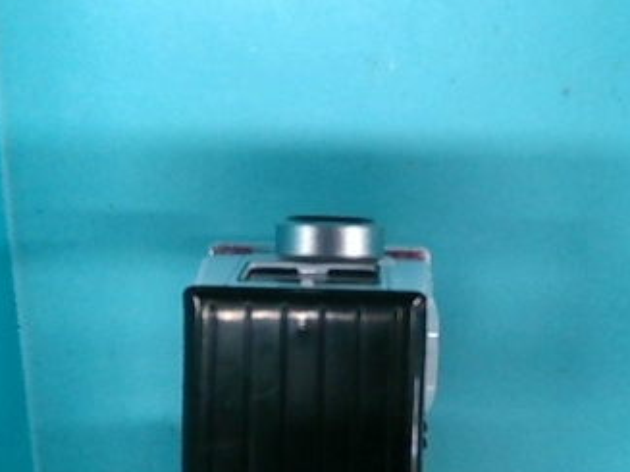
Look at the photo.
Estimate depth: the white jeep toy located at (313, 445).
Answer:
approximately 13.5 cm
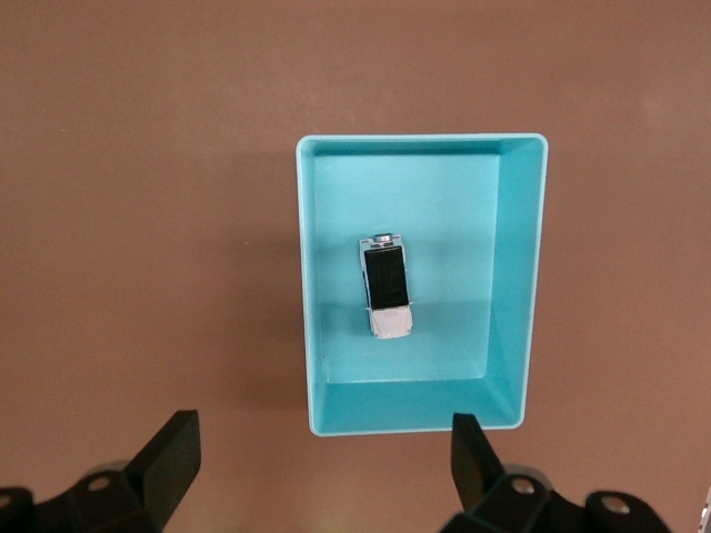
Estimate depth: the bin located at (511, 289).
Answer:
approximately 48.8 cm
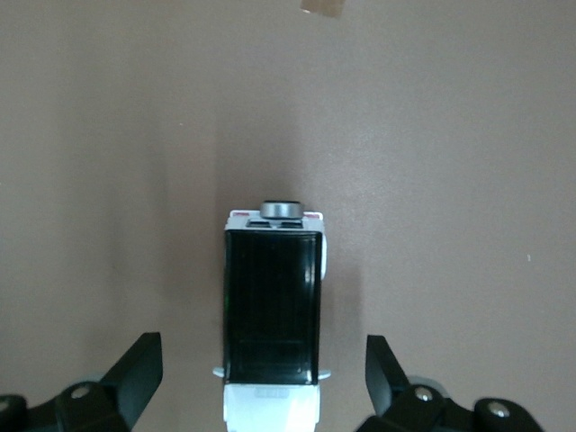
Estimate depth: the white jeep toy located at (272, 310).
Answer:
approximately 15.8 cm
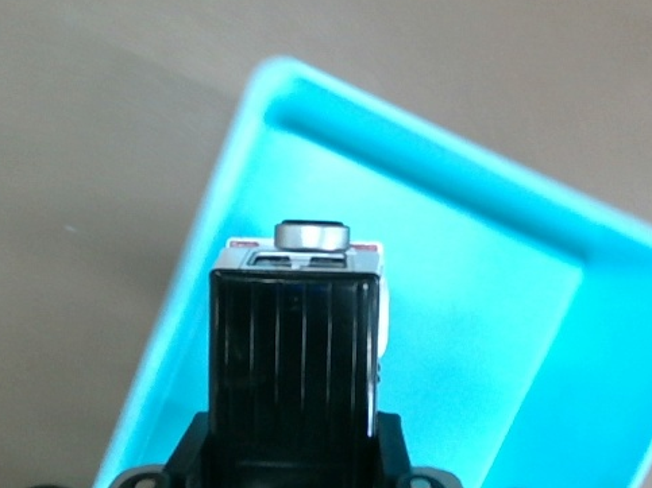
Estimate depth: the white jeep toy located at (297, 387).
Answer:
approximately 13.5 cm
